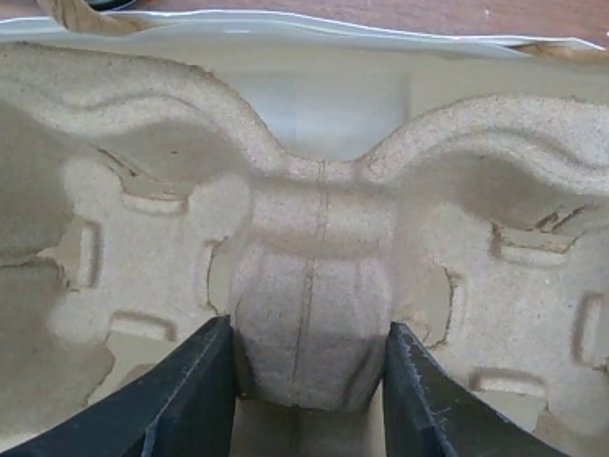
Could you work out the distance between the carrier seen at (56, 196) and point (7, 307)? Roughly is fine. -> 31 mm.
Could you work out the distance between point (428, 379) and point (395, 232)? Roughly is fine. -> 37 mm.
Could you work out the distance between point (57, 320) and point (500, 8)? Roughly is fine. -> 312 mm.
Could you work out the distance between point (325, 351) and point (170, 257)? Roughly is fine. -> 57 mm.
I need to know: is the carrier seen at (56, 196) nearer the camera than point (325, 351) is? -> No.
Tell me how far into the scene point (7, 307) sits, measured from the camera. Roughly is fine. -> 165 mm.
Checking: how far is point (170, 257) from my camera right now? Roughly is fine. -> 169 mm.
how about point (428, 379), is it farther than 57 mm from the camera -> Yes.
